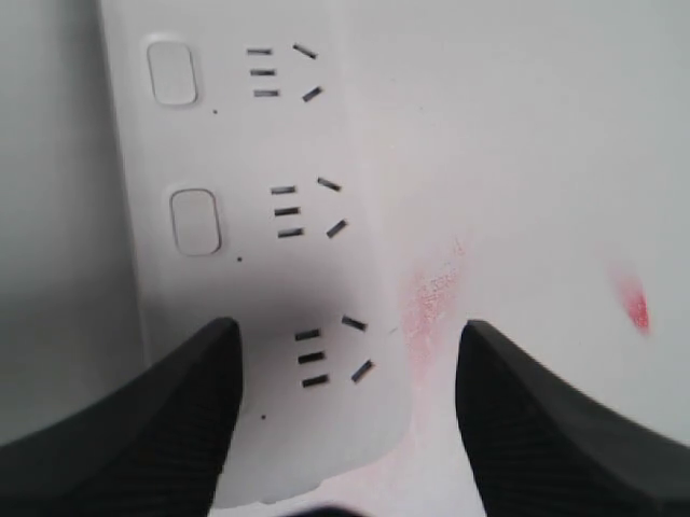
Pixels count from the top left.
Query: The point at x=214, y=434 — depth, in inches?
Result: about 3.9 inches
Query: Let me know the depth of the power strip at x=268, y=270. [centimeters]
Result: about 14.9 centimeters
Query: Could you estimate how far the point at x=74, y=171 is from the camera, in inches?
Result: about 6.3 inches
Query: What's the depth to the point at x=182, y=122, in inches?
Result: about 5.8 inches
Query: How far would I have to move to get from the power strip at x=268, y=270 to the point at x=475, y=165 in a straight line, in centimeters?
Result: about 10.7 centimeters
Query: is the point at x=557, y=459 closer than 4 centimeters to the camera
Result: nope
